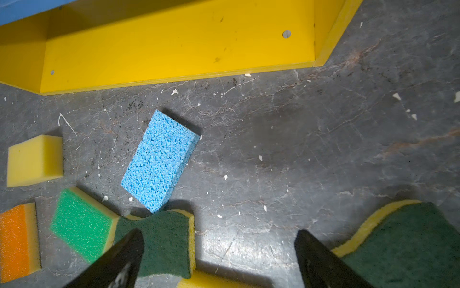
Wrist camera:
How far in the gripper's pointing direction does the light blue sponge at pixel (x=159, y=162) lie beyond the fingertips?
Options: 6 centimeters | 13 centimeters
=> 13 centimeters
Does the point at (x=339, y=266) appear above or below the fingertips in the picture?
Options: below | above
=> below
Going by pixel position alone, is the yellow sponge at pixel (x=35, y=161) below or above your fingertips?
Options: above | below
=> above
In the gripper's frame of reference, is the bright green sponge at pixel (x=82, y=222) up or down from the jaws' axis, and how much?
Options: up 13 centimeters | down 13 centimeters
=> down 13 centimeters
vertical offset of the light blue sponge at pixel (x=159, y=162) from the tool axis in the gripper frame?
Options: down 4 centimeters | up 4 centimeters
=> down 4 centimeters
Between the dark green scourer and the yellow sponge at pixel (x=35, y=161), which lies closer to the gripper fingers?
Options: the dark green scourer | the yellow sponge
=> the dark green scourer
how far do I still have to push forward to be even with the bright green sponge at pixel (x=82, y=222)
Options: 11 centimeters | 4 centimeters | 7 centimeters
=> 11 centimeters
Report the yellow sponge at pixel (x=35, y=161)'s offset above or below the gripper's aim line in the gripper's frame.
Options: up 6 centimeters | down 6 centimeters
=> down 6 centimeters
